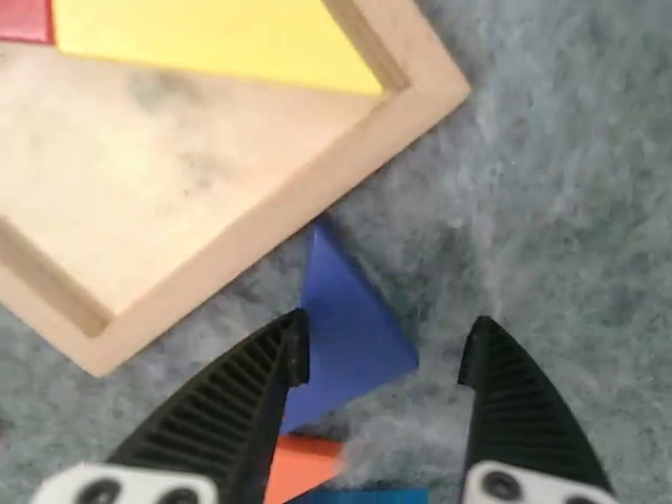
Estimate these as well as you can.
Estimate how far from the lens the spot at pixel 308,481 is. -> 15.6 cm
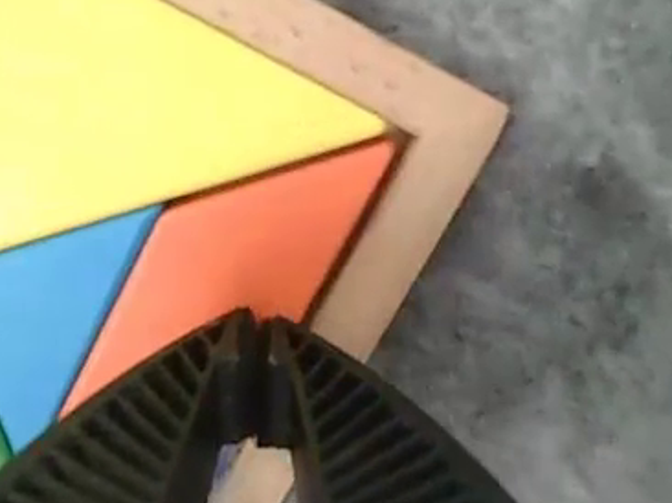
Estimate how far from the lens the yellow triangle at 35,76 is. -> 11.8 cm
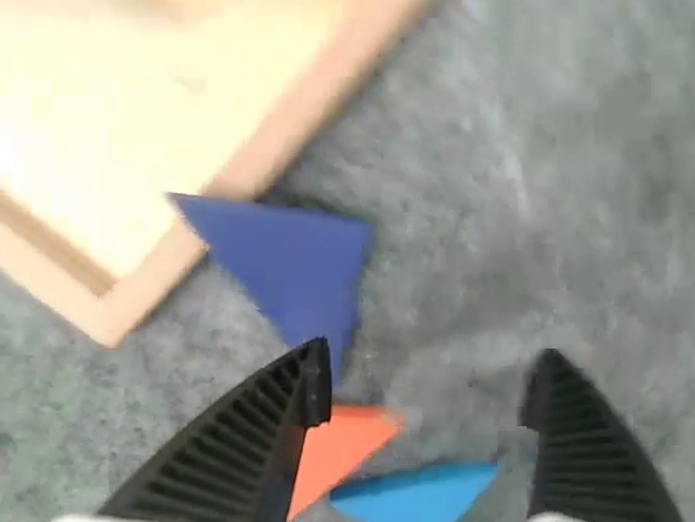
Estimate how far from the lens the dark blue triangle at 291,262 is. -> 13.9 cm
